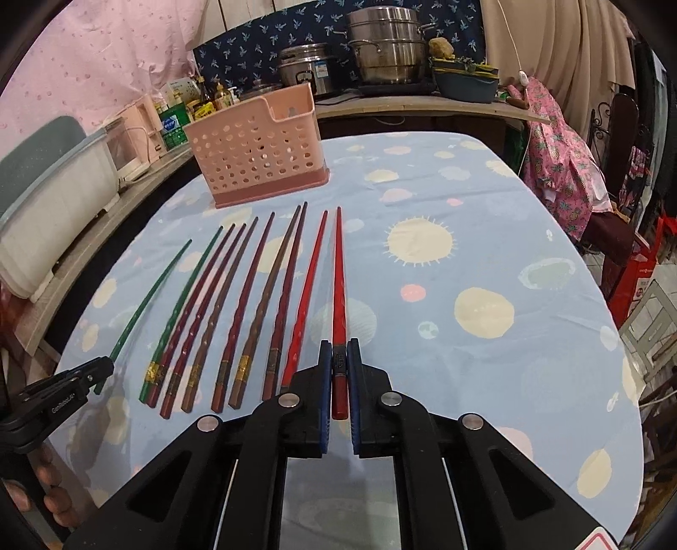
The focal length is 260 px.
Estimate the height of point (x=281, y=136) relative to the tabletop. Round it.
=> 0.08 meters
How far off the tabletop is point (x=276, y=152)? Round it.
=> 0.06 meters
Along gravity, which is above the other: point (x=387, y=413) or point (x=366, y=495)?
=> Point (x=387, y=413)
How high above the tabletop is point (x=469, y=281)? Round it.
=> 0.00 meters
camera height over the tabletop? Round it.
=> 0.15 meters
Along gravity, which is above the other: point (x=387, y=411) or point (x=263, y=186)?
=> Point (x=387, y=411)
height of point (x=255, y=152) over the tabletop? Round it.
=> 0.07 meters
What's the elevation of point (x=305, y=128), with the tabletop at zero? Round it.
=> 0.08 meters
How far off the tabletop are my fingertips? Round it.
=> 0.04 meters
